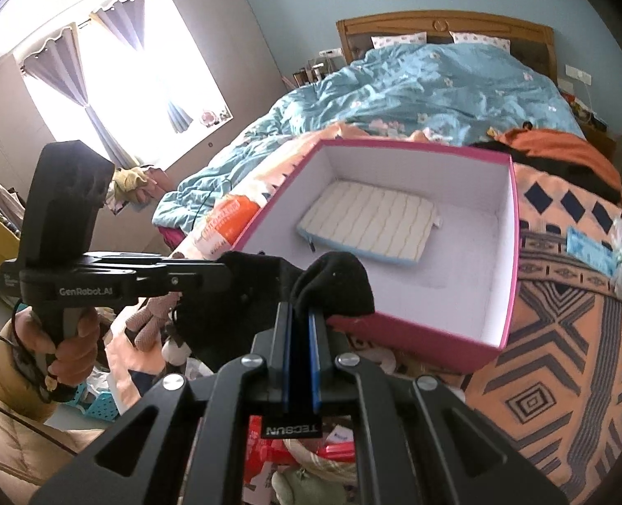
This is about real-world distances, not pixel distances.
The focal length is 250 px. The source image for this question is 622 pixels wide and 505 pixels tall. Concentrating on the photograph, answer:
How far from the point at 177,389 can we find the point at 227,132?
2.614 metres

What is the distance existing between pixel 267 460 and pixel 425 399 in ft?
0.600

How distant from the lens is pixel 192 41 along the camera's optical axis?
1.564 metres

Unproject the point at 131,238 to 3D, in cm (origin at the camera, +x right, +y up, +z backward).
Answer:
(-154.7, 11.1, -179.1)

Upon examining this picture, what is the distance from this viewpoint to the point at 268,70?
2.247m

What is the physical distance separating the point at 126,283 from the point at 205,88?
104.06 inches

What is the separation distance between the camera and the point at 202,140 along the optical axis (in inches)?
81.82

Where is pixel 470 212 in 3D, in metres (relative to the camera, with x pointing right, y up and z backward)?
(0.241, 0.059, -0.326)

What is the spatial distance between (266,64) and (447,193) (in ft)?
9.139

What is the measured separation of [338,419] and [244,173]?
773 millimetres

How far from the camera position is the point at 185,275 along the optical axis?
0.145 meters

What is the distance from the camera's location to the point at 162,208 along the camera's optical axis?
1011 millimetres

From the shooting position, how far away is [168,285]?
0.447 ft

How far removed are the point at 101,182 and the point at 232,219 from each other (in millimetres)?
274

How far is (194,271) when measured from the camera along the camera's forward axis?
0.492 ft

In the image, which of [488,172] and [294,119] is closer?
[488,172]

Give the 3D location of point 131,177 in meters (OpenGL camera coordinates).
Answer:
(-1.471, 0.614, -1.636)

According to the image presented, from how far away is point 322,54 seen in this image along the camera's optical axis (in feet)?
6.275

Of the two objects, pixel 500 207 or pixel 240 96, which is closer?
pixel 500 207

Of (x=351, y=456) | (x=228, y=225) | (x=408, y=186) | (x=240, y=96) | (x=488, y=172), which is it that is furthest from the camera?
(x=240, y=96)

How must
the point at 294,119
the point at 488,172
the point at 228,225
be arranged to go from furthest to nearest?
the point at 294,119 > the point at 228,225 > the point at 488,172

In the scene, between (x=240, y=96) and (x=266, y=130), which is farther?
(x=240, y=96)

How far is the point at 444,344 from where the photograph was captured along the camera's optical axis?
0.174 meters
